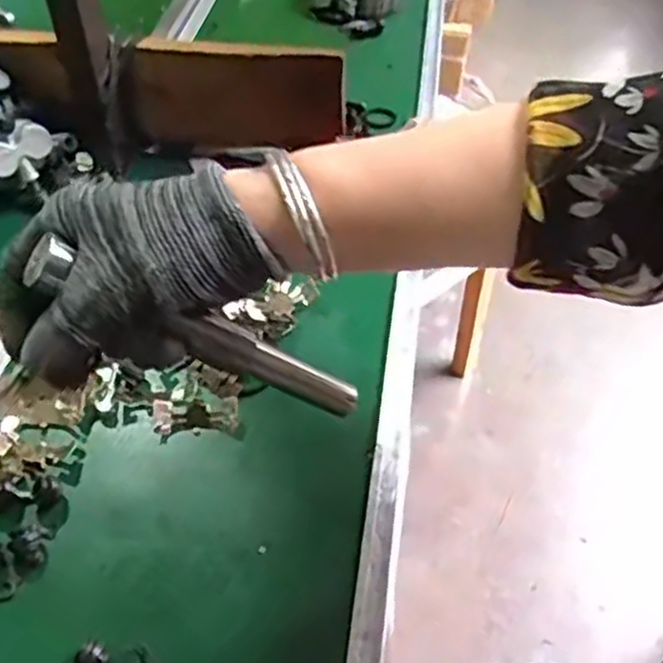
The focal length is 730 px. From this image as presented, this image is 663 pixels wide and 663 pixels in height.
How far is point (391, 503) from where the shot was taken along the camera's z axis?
1.398 ft

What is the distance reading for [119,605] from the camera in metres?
0.389

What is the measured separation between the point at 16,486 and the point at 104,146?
30.3 cm

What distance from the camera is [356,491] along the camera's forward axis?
0.438 meters

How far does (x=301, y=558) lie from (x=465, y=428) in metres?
0.939

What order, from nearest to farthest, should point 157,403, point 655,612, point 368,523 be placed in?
point 368,523 → point 157,403 → point 655,612

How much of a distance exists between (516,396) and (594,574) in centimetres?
33.3

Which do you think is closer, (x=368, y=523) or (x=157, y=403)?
(x=368, y=523)

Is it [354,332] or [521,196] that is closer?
[521,196]

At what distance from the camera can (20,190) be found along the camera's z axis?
0.591 m

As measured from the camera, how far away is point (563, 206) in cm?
31.4

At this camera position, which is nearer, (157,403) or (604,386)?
(157,403)

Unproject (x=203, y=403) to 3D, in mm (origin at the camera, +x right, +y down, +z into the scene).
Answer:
(-82, 46, 470)

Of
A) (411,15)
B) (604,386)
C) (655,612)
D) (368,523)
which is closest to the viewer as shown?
(368,523)

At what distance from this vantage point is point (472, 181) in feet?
0.989

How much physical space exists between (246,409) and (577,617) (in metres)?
0.892

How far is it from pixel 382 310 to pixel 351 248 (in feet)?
0.625

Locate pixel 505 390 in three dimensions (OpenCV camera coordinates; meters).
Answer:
(0.320, 0.108, 1.359)

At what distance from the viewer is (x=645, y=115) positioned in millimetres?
302

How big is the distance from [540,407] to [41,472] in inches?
41.74

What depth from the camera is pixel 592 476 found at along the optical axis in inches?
48.58

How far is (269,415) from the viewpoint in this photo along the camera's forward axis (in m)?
0.467

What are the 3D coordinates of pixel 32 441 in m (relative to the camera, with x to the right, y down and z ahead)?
(-0.186, 0.069, 0.453)
